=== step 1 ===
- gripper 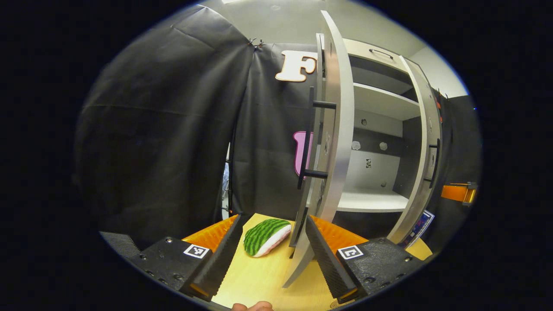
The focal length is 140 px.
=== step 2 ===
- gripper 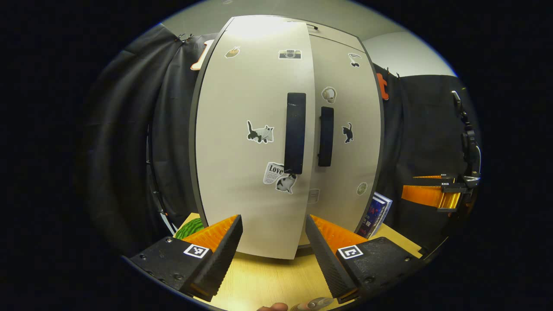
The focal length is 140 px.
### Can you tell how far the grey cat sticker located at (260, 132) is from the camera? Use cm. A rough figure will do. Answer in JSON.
{"answer_cm": 25}

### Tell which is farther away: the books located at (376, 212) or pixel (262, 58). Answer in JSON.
{"answer": "books located at (376, 212)"}

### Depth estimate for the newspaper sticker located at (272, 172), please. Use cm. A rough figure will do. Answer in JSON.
{"answer_cm": 25}

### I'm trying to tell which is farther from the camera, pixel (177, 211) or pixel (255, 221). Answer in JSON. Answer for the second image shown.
{"answer": "pixel (177, 211)"}

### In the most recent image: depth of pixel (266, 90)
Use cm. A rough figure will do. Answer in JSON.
{"answer_cm": 23}

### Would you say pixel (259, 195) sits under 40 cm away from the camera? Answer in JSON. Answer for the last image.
{"answer": true}

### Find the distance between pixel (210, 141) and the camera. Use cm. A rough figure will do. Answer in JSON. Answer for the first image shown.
{"answer_cm": 57}

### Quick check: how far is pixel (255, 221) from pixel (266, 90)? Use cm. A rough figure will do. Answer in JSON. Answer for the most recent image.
{"answer_cm": 31}

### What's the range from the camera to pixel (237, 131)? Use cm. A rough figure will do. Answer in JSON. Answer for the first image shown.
{"answer_cm": 74}

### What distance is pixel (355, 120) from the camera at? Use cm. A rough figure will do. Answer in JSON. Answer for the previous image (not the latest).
{"answer_cm": 59}

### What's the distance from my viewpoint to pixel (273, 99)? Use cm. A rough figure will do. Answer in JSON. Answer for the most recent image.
{"answer_cm": 23}

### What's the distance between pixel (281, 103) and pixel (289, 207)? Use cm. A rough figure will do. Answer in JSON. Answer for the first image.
{"answer_cm": 71}

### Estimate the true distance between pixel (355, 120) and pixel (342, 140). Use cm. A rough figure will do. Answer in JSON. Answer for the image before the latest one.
{"answer_cm": 60}

